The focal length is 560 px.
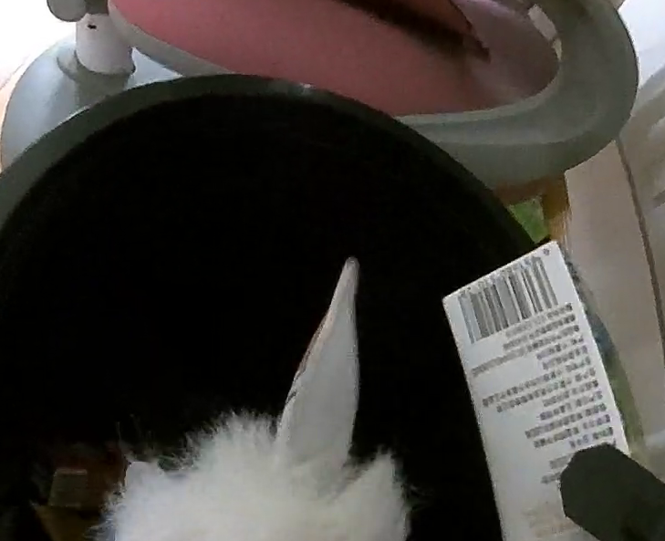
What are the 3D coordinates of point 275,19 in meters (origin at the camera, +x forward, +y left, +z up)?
(0.353, 0.032, 0.172)

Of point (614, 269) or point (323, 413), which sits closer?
point (323, 413)

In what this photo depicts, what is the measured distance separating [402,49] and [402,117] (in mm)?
64

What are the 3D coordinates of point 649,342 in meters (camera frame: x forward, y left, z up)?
(0.600, -0.386, -0.065)

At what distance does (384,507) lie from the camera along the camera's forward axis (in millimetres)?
99

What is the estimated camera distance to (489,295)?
16.9 centimetres

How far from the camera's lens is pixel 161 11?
0.365 meters

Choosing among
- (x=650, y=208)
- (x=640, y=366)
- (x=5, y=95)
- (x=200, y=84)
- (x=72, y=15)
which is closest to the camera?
(x=200, y=84)

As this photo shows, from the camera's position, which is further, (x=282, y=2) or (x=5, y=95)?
(x=5, y=95)

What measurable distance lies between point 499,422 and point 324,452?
6.9cm

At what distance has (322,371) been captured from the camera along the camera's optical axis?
106 millimetres

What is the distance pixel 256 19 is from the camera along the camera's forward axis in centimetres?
35.4

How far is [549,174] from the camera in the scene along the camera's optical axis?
1.033ft

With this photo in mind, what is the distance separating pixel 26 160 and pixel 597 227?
2.616ft

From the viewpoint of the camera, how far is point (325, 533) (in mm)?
90

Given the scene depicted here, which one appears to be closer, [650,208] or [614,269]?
[614,269]

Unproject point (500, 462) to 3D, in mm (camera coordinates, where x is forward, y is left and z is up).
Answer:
(146, -48, -51)

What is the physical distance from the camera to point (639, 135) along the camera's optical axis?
39.48 inches

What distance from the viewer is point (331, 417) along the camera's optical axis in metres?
0.104

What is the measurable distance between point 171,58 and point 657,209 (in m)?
0.839

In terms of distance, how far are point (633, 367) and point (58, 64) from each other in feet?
2.550

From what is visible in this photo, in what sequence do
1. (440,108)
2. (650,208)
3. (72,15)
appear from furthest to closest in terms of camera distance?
1. (650,208)
2. (72,15)
3. (440,108)

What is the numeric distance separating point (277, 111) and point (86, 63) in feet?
1.535
